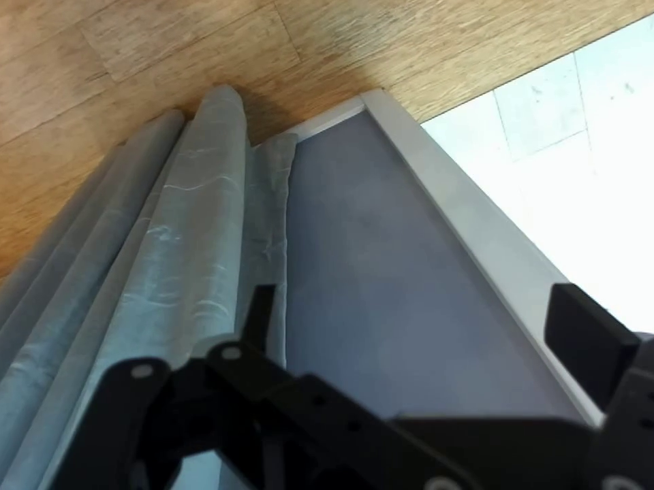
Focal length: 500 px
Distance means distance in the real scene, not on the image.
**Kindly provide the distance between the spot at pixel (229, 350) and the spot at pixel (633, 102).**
48.7 inches

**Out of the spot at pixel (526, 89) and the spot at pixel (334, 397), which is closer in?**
the spot at pixel (334, 397)

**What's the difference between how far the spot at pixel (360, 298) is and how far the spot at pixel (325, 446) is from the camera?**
18.1 inches

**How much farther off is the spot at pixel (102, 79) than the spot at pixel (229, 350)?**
34.0 inches

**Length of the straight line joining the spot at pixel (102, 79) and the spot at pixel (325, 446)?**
41.9 inches

